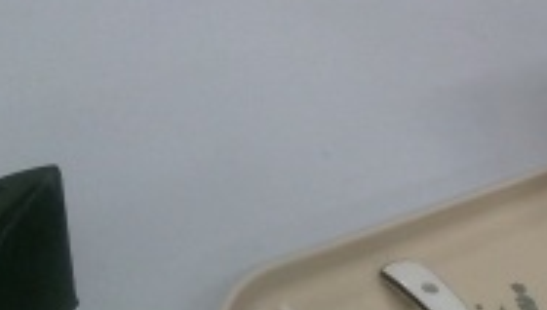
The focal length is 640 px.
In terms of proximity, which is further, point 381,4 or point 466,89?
point 381,4

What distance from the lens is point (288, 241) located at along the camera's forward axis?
0.806ft

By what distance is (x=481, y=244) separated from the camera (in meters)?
0.263

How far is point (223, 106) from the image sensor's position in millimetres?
300

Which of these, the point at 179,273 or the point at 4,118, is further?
the point at 4,118

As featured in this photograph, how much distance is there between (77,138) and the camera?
26.3 centimetres

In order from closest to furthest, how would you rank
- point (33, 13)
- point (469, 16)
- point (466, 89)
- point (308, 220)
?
point (308, 220) → point (33, 13) → point (466, 89) → point (469, 16)

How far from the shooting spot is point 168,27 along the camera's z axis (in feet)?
1.117

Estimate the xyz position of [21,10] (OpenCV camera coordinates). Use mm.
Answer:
(-128, -74, 323)

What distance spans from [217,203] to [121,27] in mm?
129

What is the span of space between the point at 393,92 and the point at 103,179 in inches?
6.55

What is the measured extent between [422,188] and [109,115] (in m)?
0.143

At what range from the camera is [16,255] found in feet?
0.246

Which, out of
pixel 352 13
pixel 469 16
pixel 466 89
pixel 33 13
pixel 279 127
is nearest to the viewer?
pixel 279 127

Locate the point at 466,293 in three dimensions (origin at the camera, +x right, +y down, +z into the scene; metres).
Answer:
(0.074, 0.053, 0.241)

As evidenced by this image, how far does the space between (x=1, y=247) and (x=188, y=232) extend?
0.168 meters

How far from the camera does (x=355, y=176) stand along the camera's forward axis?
0.928 ft

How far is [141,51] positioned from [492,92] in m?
0.199

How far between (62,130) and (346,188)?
0.401 ft

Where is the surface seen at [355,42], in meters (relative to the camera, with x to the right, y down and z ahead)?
(0.048, -0.066, 0.372)

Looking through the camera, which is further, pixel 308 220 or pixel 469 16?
pixel 469 16

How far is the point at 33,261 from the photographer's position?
0.080 meters

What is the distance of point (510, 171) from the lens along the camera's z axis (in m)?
0.310
